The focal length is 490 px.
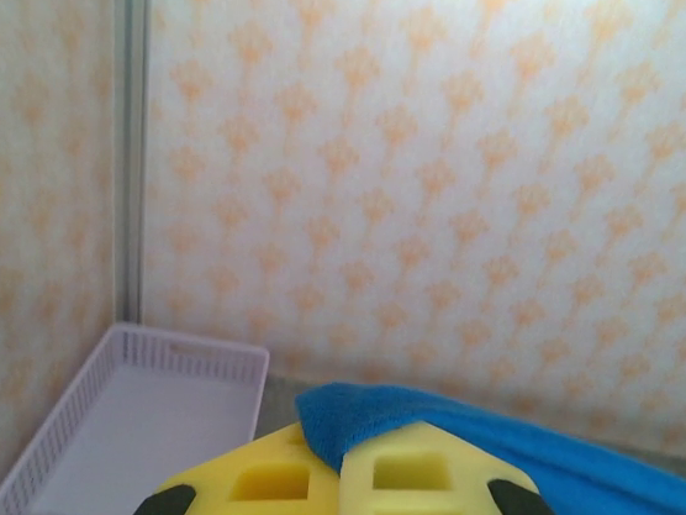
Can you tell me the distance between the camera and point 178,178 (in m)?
0.71

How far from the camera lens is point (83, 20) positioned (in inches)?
20.19

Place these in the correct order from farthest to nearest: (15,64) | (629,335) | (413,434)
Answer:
(629,335)
(15,64)
(413,434)

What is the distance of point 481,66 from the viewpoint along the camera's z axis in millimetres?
618

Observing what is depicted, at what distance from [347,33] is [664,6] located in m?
0.38

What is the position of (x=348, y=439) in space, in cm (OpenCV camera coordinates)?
(0.1, 2.8, 7.7)

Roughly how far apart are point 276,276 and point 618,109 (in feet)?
1.78

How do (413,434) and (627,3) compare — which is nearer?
(413,434)

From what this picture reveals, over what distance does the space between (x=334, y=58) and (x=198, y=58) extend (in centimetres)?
18.1

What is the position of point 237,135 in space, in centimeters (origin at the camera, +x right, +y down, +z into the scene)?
(-14.9, -17.2, 67.7)

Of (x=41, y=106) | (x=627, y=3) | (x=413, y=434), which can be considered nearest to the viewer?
(x=413, y=434)

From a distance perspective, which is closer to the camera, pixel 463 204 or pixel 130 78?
pixel 130 78

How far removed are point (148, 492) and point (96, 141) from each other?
1.490ft

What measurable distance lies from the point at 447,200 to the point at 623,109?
0.26 metres

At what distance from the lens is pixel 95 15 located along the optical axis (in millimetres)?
536

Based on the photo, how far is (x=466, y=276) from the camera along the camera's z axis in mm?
767

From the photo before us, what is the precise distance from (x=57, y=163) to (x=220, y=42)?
252mm

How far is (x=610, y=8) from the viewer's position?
0.58 m

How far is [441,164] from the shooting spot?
2.245 feet

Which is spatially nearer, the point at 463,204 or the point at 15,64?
the point at 15,64

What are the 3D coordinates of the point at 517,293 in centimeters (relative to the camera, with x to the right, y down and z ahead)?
(27.8, 5.7, 77.7)

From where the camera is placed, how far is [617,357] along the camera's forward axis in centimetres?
82.7

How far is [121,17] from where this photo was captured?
0.57 meters
